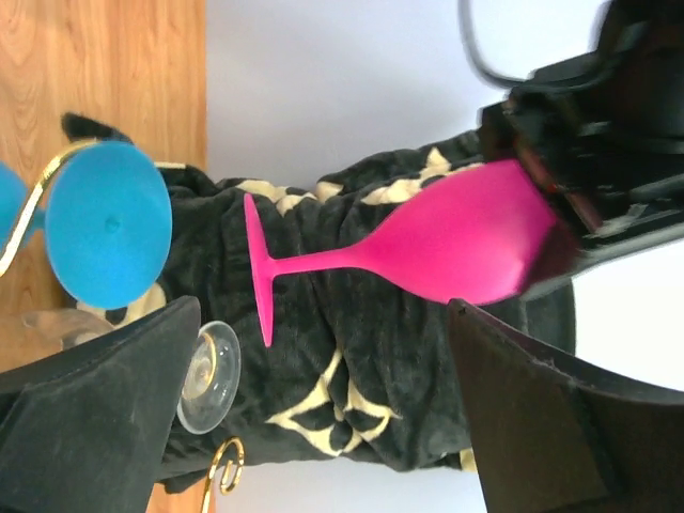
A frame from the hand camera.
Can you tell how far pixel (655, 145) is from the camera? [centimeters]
~15.1cm
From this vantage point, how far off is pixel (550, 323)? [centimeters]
~40.8cm
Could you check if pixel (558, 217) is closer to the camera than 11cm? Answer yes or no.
No
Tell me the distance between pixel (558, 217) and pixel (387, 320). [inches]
~9.0in
